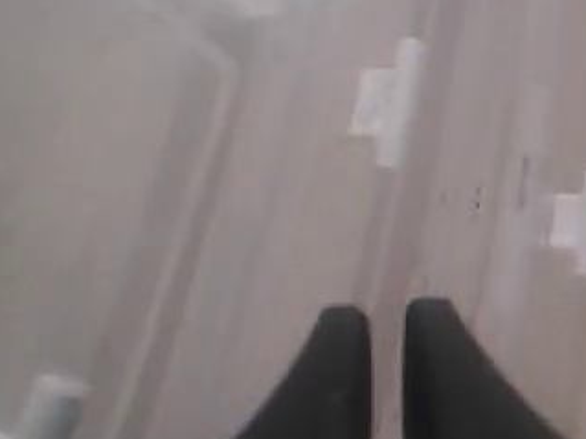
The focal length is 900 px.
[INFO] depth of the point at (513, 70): 11.7 in
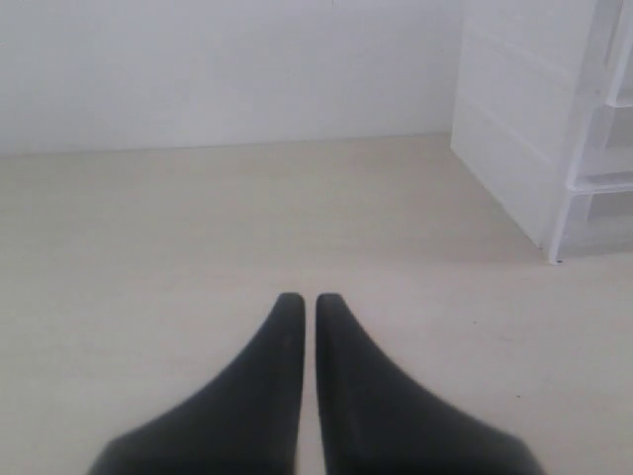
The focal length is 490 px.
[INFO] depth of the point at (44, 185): 24.2 in
